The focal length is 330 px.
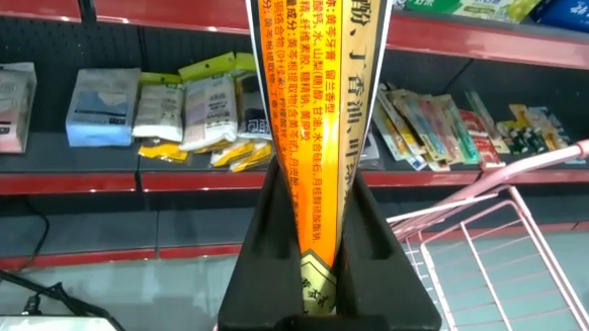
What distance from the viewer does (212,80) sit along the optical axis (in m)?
0.75

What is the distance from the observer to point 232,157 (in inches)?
27.84

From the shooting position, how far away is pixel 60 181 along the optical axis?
0.65m

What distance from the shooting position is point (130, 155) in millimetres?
684

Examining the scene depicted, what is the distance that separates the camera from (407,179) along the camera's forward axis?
0.85m

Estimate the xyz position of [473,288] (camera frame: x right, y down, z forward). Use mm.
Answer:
(689, 480, 1306)

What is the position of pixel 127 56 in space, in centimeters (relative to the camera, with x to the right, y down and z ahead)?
(-39.2, -25.5, 76.2)

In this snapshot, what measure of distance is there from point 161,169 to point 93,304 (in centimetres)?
58.7

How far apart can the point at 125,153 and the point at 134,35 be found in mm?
265

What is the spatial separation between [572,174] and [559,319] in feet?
2.27

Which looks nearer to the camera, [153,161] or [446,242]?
[153,161]

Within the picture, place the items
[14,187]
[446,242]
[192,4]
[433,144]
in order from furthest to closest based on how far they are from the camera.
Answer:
[446,242] > [433,144] > [14,187] > [192,4]

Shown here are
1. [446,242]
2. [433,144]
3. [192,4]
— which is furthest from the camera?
[446,242]

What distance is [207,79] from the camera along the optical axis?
2.478 feet

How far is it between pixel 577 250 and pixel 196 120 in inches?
65.41

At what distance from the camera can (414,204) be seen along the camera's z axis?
4.145 feet

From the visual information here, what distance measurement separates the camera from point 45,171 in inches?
24.77

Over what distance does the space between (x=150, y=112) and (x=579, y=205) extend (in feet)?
5.33

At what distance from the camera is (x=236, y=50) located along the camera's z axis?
0.79 metres

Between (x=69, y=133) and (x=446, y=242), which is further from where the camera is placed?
(x=446, y=242)

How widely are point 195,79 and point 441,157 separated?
64.0 cm

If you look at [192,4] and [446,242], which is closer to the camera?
[192,4]

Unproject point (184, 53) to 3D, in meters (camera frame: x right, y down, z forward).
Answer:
(-0.261, -0.264, 0.778)
